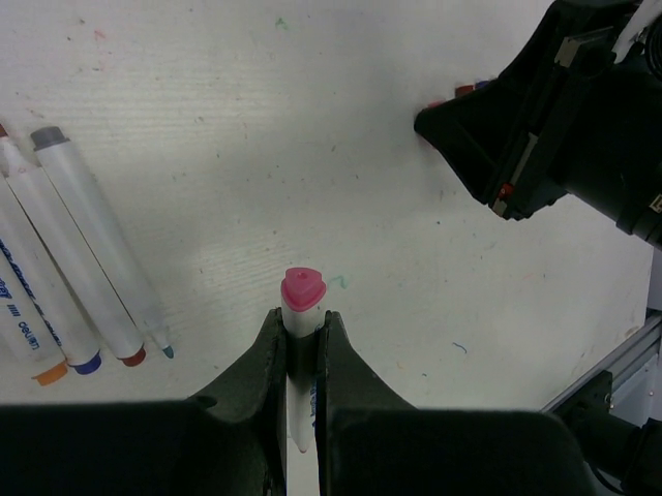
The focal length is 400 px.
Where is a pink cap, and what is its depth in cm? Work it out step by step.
Location: (302, 286)
Opposite edges: (281, 289), (325, 289)
Size in pixels = 325 − 281 = 44 px
Physical size ≈ 1.2 cm
Depth = focal length × physical size ÷ size in pixels = 400 × 1.2 ÷ 44 = 10.9 cm
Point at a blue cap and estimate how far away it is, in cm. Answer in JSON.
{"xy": [88, 367], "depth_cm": 17.2}
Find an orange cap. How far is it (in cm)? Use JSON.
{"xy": [47, 377], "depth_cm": 16.2}
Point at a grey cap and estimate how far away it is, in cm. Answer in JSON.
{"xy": [47, 136], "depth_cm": 15.2}
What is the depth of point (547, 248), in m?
0.401
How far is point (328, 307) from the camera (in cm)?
25.3
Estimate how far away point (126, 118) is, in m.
0.172
